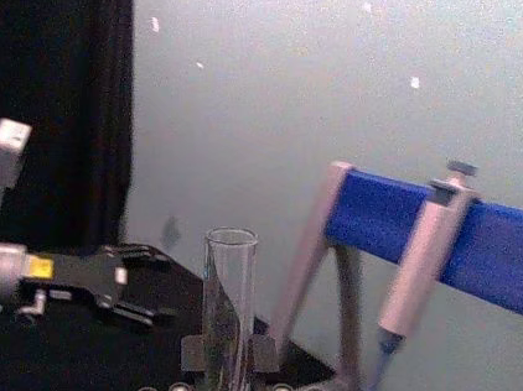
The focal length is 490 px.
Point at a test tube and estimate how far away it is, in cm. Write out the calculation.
Location: (228, 281)
Endpoints: (203, 337), (249, 339)
Span in pixels = sqrt((249 - 203)**2 + (339 - 337)**2) = 46 px
Actual span ~ 1.3 cm
Distance from the camera = focal length * actual span / span in pixels = 490 * 1.3 / 46 = 13.8 cm
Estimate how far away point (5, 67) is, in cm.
98.0
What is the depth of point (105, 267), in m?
0.487
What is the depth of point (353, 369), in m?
0.554
